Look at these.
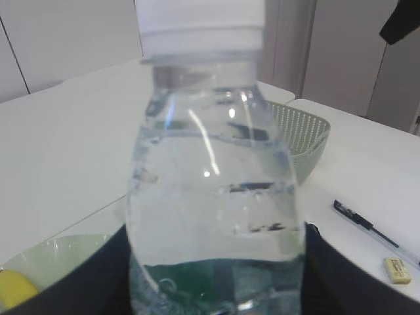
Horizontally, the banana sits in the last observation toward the left.
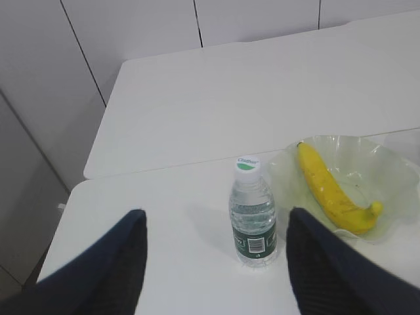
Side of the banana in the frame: right.
